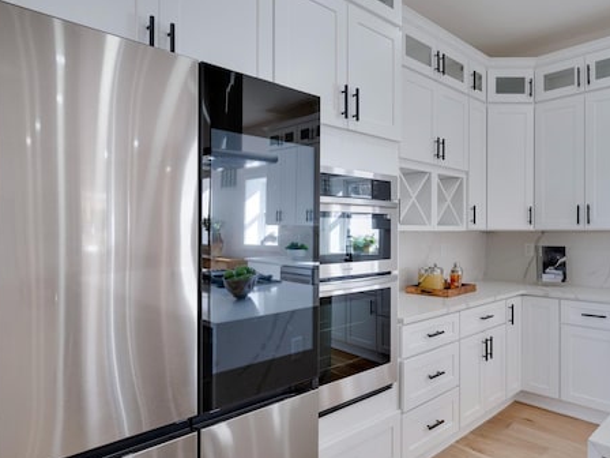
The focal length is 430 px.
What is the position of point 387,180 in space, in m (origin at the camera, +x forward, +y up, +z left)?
(2.15, 0.25, -0.42)

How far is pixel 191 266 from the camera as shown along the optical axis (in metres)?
1.22

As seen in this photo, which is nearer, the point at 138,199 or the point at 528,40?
the point at 138,199

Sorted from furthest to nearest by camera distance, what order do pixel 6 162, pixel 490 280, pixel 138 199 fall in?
1. pixel 490 280
2. pixel 138 199
3. pixel 6 162

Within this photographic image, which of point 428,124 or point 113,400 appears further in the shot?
point 428,124

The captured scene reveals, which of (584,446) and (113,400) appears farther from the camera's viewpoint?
(584,446)

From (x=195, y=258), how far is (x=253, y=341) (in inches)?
13.4

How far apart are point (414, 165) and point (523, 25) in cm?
166

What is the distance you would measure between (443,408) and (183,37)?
2.40m

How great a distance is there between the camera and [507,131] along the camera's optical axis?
3440 mm

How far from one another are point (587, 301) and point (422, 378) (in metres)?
1.53

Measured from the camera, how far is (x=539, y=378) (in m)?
3.20

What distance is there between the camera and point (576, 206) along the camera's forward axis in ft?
10.6

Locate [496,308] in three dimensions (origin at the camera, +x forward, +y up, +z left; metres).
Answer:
(3.04, -0.58, -1.40)

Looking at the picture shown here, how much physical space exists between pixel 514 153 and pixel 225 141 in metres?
2.94

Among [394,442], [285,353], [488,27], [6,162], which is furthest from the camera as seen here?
[488,27]

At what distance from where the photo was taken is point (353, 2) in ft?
6.60

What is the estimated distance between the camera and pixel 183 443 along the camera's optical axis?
1.21 m

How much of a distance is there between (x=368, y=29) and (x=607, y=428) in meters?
1.87

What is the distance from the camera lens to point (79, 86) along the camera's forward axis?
3.38 feet

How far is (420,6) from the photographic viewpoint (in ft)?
10.3

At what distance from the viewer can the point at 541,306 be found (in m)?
3.21

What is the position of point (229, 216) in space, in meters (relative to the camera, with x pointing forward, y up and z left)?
(1.32, 0.04, 0.23)
